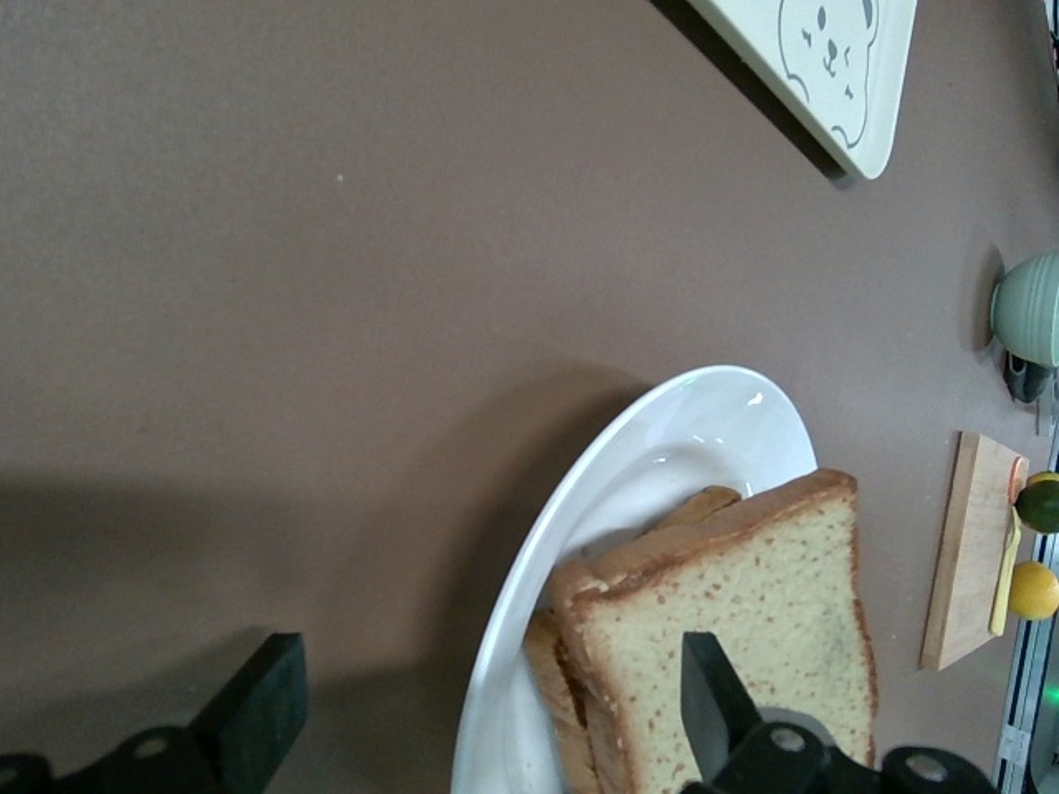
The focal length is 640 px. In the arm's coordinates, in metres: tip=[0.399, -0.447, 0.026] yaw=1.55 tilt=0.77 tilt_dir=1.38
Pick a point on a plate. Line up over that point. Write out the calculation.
Plate: pixel (718, 425)
Where the gripper would land: (494, 646)
Offset right in the image ≈ 0.120 m
Offset up in the image ≈ 0.035 m
Image right, in the arm's axes = (cos(yaw), sin(yaw)) = (cos(1.55), sin(1.55)) = (0.021, 1.000)
Image up, in the arm's axes = (-sin(yaw), cos(yaw)) = (-1.000, 0.021)
Move = offset right × image right + offset up × image up = 0.120 × (0.021, 1.000) + 0.035 × (-1.000, 0.021) = (-0.032, 0.121) m
Target = tip + move = (0.399, -0.447) + (-0.032, 0.121) = (0.367, -0.326) m
Length of the move = √((-0.032)² + 0.121²) = 0.125 m
Lined up before moving (within 0.02 m)? 0.125 ≥ 0.02, so no
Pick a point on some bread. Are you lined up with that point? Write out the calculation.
Bread: pixel (758, 574)
Where the gripper would land: (494, 646)
Offset right in the image ≈ 0.088 m
Offset up in the image ≈ -0.002 m
Image right, in the arm's axes = (cos(yaw), sin(yaw)) = (cos(1.55), sin(1.55)) = (0.021, 1.000)
Image up, in the arm's axes = (-sin(yaw), cos(yaw)) = (-1.000, 0.021)
Move = offset right × image right + offset up × image up = 0.088 × (0.021, 1.000) + (-0.002) × (-1.000, 0.021) = (0.004, 0.088) m
Target = tip + move = (0.399, -0.447) + (0.004, 0.088) = (0.403, -0.359) m
Length of the move = √(0.004² + 0.088²) = 0.088 m
Lined up (within 0.02 m)? 0.088 ≥ 0.02, so no
